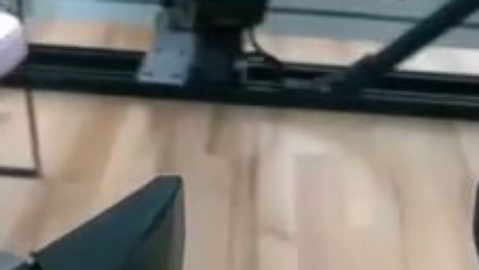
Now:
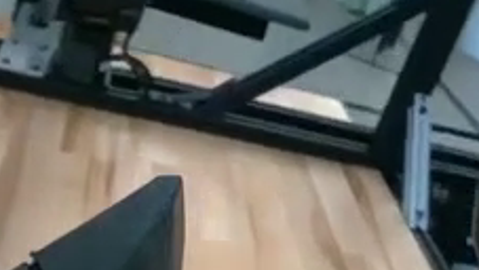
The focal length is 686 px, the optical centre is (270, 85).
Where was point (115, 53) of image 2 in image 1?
[246, 51]
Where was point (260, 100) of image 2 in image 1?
[402, 68]
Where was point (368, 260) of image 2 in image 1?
out of view
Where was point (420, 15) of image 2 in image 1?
out of view
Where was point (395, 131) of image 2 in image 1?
out of view
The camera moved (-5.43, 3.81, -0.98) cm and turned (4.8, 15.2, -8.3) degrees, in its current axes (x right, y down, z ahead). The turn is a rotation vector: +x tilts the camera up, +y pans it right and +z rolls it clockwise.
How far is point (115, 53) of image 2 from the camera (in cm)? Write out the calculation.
Same point in image 1: (246, 51)
Lens distortion: small
Without the rotation = (246, 51) rotated by (-4.8, -15.2, 8.3) degrees = (60, 92)
Shift in x = 60 − 115 = -55 px
Pixels from centre = 60 − 270 = -210 px
Depth = (focal length × move right − pixels from centre × move ahead) ÷ shift = (686 × (-5.43) − (-210) × (-0.98)) ÷ (-55) = (-3724.98 − 205.8) ÷ (-55) = -3930.78 ÷ (-55) = 71.5 cm
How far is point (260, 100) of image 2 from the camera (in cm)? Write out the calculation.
Same point in image 1: (402, 68)
Lens distortion: small
Without the rotation = (402, 68) rotated by (-4.8, -15.2, 8.3) degrees = (216, 131)
Shift in x = 216 − 260 = -44 px
Pixels from centre = 216 − 270 = -54 px
Depth = (focal length × move right − pixels from centre × move ahead) ÷ shift = (686 × (-5.43) − (-54) × (-0.98)) ÷ (-44) = (-3724.98 − 52.92) ÷ (-44) = -3777.9 ÷ (-44) = 85.9 cm
